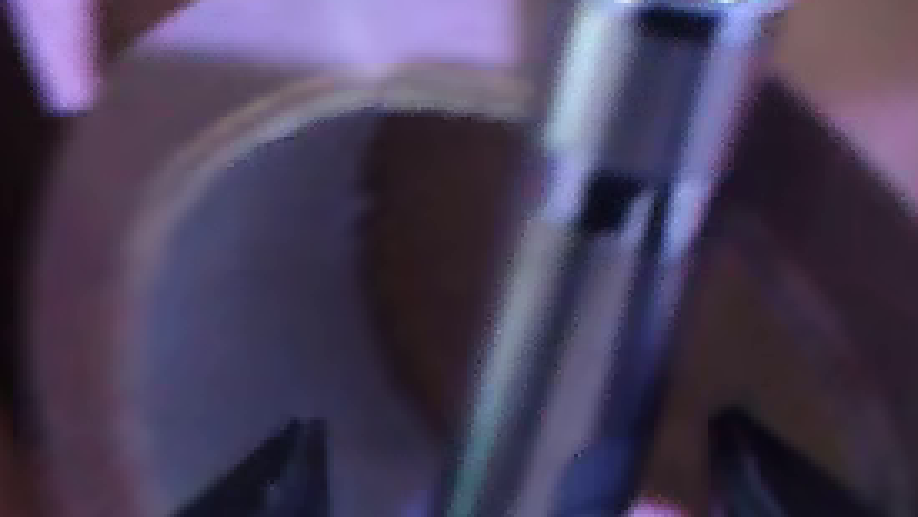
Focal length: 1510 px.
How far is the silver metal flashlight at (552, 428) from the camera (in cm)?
12.1
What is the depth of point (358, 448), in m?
0.19
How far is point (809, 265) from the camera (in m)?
0.12
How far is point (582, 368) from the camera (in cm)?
11.6
